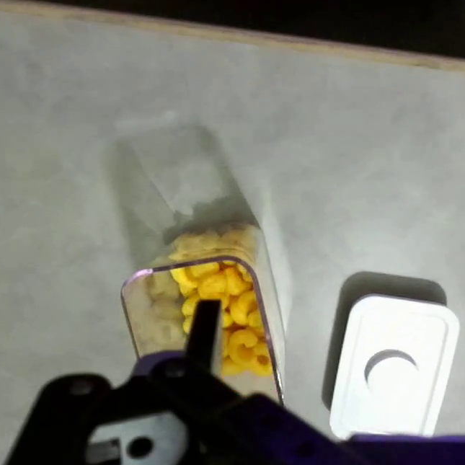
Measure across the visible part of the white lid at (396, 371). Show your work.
Real span ≈ 11.6 cm
Edge pixels: (340, 361), (447, 382)
Apparent span = √((447 - 340)² + (382 - 361)²) = 109 px
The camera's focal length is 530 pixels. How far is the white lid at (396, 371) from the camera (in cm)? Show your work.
Depth = focal length × real span / apparent span = 530 × 11.6 / 109 = 56.4 cm
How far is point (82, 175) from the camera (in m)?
0.516
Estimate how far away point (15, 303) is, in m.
0.558
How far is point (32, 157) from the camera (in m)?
0.514
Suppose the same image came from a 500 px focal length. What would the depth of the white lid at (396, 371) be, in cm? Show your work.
Depth = focal length × real span / apparent span = 500 × 11.6 / 109 = 53.2 cm
